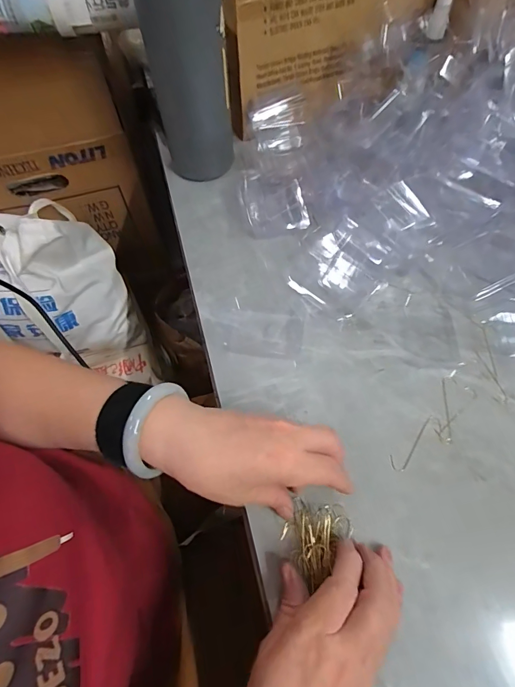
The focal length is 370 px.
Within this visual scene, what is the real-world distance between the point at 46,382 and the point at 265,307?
0.214 meters

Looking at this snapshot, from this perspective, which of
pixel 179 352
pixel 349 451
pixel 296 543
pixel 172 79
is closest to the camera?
pixel 296 543

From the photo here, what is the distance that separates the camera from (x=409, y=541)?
29.3cm

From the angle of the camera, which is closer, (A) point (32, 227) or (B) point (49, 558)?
(B) point (49, 558)

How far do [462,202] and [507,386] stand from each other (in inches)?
8.34

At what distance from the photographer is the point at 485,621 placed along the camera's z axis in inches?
10.58

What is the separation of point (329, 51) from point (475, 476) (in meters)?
0.526

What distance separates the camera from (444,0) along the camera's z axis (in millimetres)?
432

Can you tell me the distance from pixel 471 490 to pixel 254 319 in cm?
24.8

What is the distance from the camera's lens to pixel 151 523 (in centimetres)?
40.1

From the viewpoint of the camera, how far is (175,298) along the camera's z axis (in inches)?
31.61

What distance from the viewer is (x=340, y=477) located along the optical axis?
266 mm

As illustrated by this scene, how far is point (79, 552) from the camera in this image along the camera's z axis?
0.243 metres

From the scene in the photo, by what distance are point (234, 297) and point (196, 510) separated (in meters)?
0.305

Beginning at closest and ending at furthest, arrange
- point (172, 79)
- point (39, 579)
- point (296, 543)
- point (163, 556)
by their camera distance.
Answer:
point (39, 579)
point (296, 543)
point (163, 556)
point (172, 79)

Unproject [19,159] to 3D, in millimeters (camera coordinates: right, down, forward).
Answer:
(-350, -270, 551)

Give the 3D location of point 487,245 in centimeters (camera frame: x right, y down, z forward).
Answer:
(26.0, -11.1, 41.8)

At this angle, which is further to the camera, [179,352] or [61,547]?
[179,352]

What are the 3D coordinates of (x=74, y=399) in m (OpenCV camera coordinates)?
(-0.140, 0.043, 0.287)

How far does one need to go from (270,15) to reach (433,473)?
0.510 meters

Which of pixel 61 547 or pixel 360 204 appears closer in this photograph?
pixel 61 547

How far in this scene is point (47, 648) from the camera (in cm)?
20.7

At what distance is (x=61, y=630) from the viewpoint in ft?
0.708
